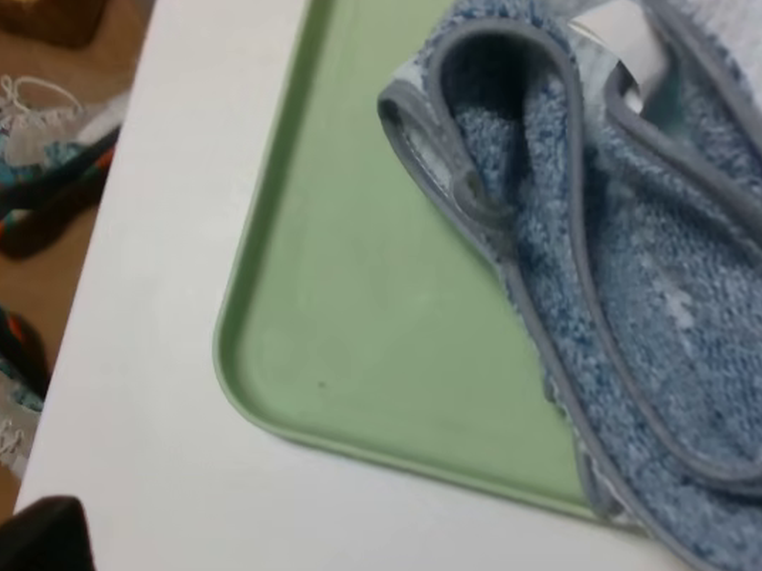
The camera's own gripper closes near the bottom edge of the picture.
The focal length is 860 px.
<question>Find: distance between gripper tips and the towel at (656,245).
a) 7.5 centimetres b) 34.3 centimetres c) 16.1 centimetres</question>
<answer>c</answer>
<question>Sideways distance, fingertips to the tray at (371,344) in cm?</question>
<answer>Left by 1.9 centimetres.</answer>
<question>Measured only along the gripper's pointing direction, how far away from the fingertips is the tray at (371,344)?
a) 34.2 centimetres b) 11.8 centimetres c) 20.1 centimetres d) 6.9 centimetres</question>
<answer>c</answer>
